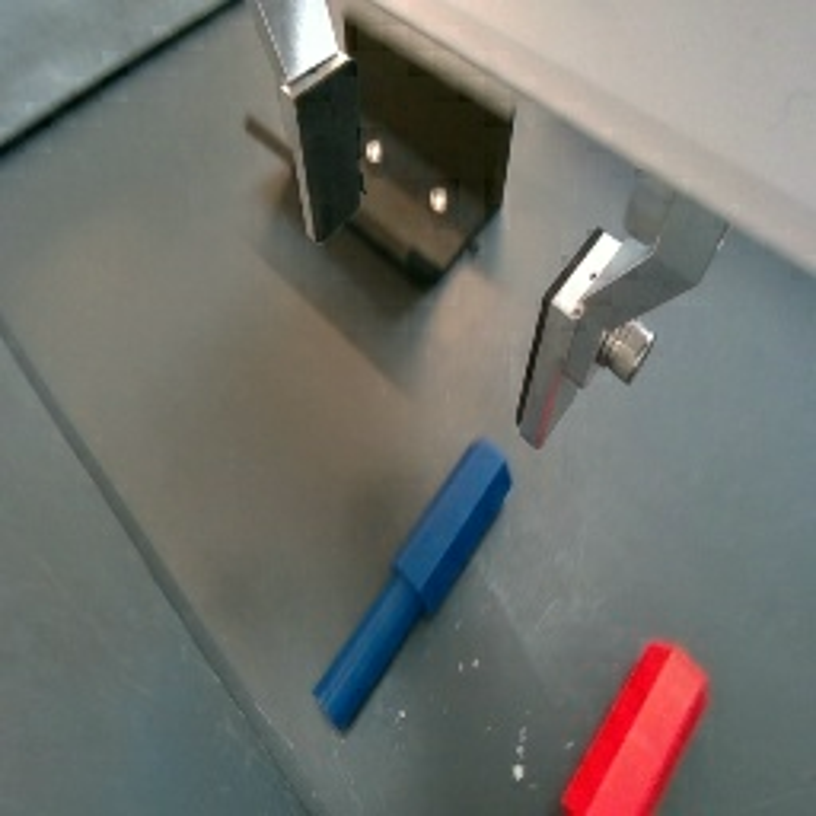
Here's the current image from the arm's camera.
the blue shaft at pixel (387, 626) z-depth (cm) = 18
